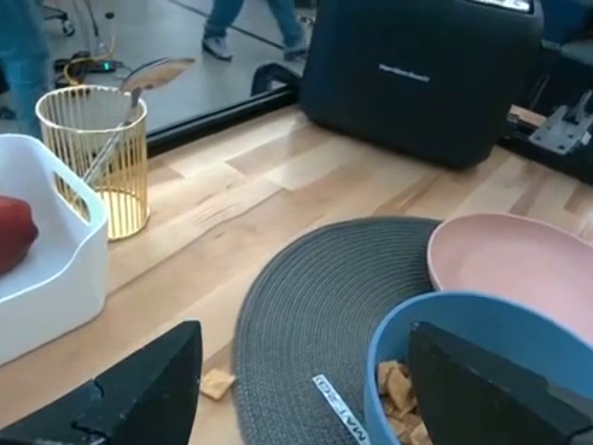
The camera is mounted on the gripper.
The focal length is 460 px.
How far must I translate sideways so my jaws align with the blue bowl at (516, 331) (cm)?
Estimate: 14.7 centimetres to the right.
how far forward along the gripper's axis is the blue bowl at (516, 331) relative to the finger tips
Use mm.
Approximately 158 millimetres.
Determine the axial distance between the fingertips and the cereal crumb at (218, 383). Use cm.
Still 15.5 centimetres.
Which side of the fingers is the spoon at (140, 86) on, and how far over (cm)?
Looks like 9.2 centimetres to the left.
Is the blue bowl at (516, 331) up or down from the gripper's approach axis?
In the end effector's frame, pointing straight at the blue bowl at (516, 331) requires the gripper to move down.
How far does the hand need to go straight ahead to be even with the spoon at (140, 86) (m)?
0.225 metres more.
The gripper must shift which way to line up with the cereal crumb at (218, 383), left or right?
Easy: left.
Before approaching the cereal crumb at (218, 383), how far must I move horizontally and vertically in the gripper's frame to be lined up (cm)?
You'd move 4.0 centimetres to the left and 12.0 centimetres down.
